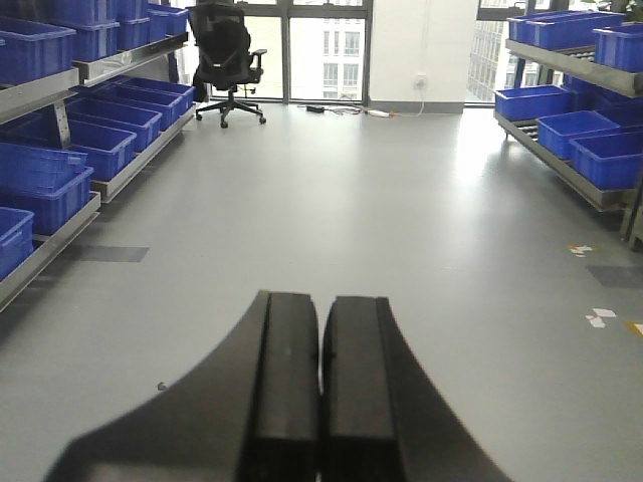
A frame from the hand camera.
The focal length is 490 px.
Comparing pixel [510, 410] and pixel [385, 446], the more distant object is pixel [510, 410].
Comparing pixel [547, 241] and pixel [507, 205], the more distant object is pixel [507, 205].
Comparing pixel [165, 353] and pixel [505, 282], the more distant object is pixel [505, 282].
The range from the camera to pixel [461, 167] is 3.28 m.
